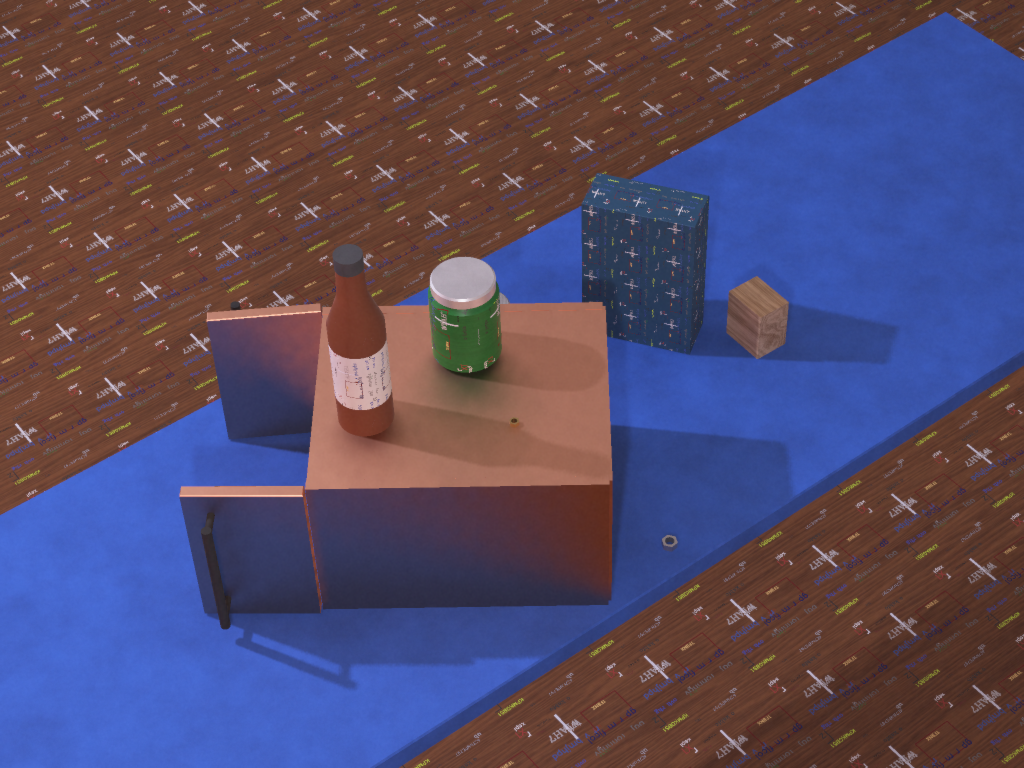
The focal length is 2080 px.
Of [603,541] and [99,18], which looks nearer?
[603,541]

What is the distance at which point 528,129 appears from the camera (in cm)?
409.8

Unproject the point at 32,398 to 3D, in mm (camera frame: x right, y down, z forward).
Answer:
(-834, 25, 3619)

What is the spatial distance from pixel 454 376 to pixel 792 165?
0.749 metres

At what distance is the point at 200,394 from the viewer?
3.614 m

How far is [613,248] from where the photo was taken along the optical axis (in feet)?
8.067

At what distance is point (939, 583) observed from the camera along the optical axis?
3.276m

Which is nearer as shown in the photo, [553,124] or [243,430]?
[243,430]

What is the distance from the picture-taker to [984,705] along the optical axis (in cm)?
311.2

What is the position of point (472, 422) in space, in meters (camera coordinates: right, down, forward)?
(-0.042, 0.041, 2.200)

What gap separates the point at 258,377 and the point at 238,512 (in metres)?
0.274

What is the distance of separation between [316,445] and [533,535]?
24.7cm

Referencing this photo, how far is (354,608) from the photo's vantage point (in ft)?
7.483

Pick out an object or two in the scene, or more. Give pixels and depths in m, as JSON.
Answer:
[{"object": "block", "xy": [757, 317], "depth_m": 2.487}, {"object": "box", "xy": [645, 260], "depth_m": 2.454}]

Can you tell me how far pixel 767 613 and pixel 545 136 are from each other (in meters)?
1.233

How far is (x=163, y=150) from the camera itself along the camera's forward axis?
4085mm

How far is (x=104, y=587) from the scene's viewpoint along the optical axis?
7.586 feet

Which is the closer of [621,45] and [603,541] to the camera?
[603,541]
